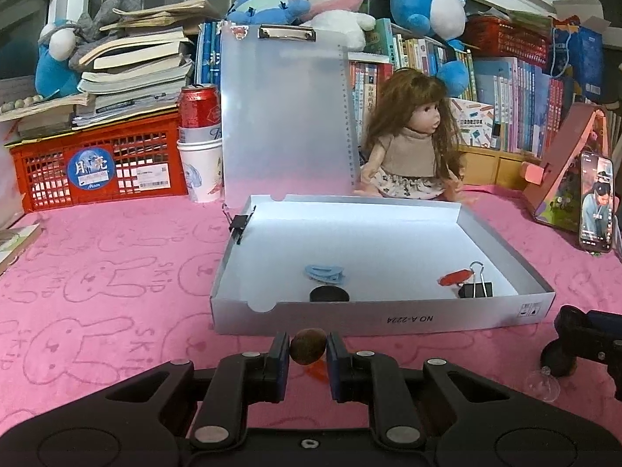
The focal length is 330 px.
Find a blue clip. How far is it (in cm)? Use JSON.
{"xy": [327, 274], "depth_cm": 30.1}
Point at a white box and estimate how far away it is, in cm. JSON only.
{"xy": [393, 248], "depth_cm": 36.7}
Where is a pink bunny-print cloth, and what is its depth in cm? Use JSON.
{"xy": [108, 297], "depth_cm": 27.0}
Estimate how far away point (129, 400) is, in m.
0.07
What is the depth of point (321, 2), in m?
0.51
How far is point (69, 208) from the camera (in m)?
0.48
